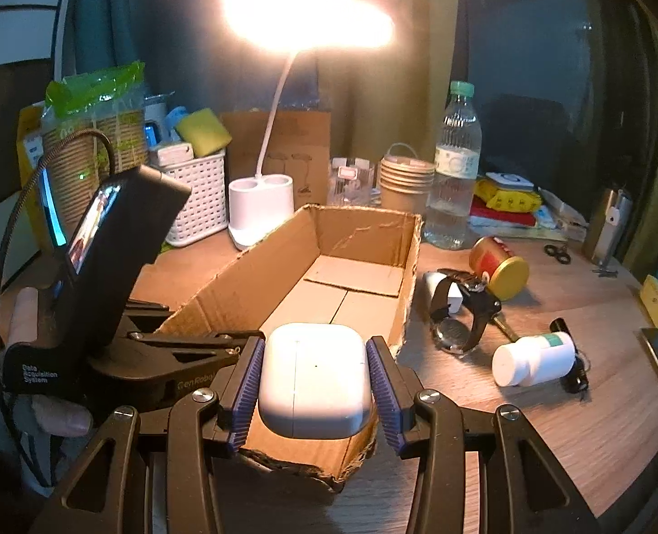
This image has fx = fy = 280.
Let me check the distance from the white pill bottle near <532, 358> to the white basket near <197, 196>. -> distance from the white pill bottle near <532, 358> to the white basket near <197, 196> is roughly 405 mm
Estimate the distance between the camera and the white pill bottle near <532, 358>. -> The picture puts the white pill bottle near <532, 358> at a depth of 164 mm.
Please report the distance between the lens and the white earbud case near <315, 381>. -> The estimated depth of the white earbud case near <315, 381> from the camera is 95 mm.
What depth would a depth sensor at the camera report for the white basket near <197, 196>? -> Seen from the camera, the white basket near <197, 196> lies at a depth of 332 mm.
